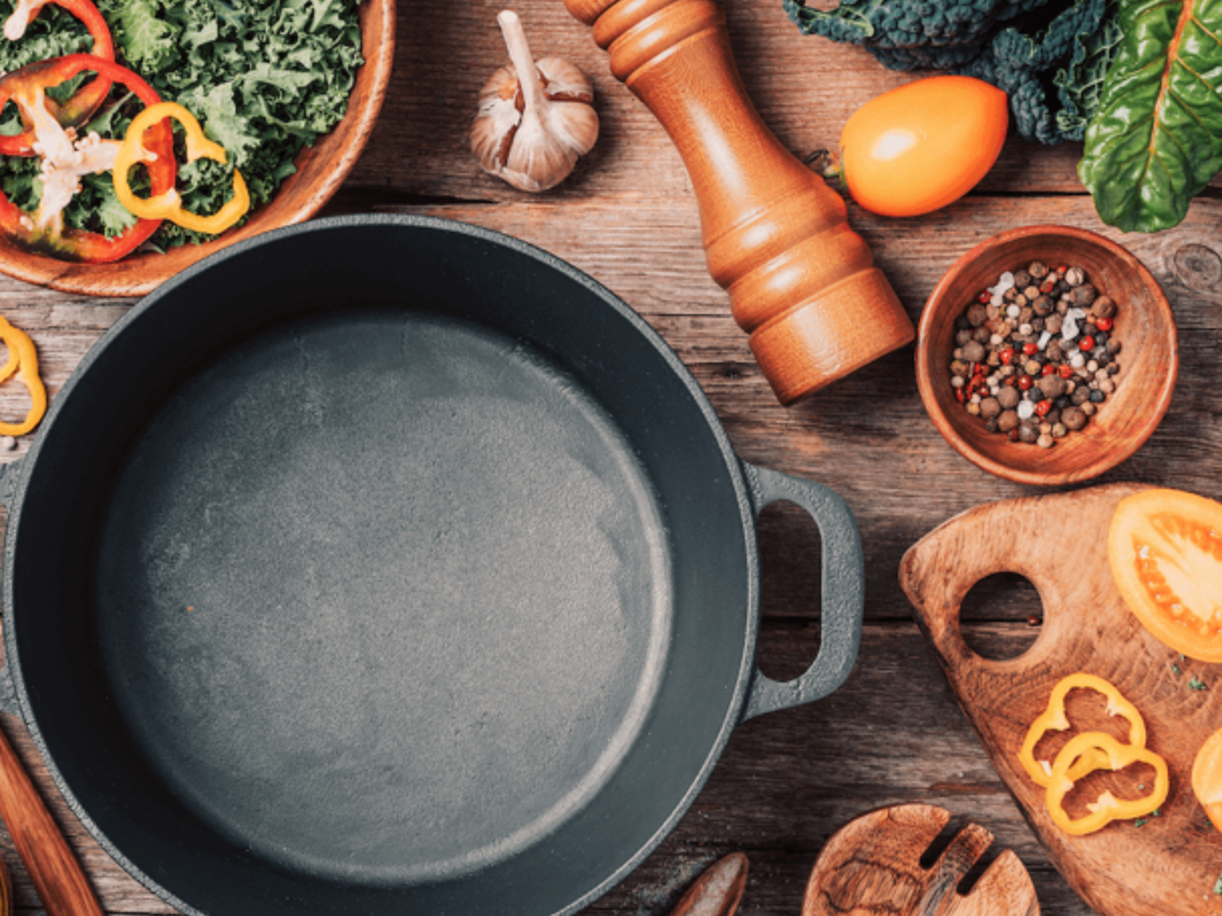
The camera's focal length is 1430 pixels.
Query: The black cast iron pot located at (383,588) — depth, in meters?
Result: The black cast iron pot located at (383,588) sits about 0.512 meters away.
Query: what is distance of the small wooden bowl of peppercorns located at (1045,355) to the camera
(Unit: meters)
Result: The depth is 0.505 meters.
Query: Quick check: the small wooden bowl of peppercorns located at (1045,355) wider than 0.2 meters?
Result: No.
Query: What is the depth value of the sliced bell pepper located at (19,21), in meters?
Result: 0.484 meters, roughly.
